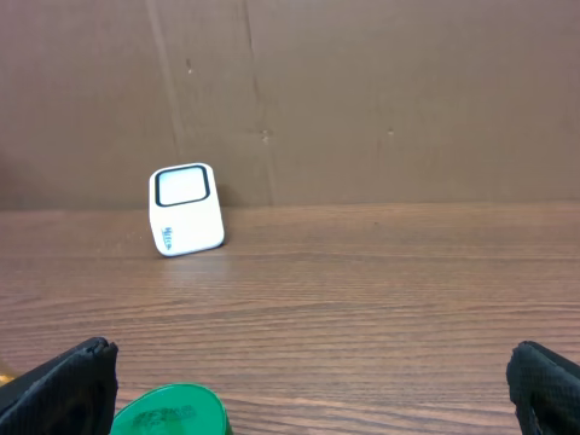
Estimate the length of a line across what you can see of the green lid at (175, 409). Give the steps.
True span ≈ 5.6 cm
Endpoints: (123, 409), (224, 409)
Span in the image = 224 - 123 = 101 px
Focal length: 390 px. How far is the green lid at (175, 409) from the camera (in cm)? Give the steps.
Depth = focal length × true span / span in the image = 390 × 5.6 / 101 = 21.6 cm
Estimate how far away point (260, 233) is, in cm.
56.8
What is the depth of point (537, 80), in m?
0.520
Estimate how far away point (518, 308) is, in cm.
38.2
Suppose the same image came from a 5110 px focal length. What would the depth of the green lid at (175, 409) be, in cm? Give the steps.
Depth = focal length × true span / span in the image = 5110 × 5.6 / 101 = 283.3 cm
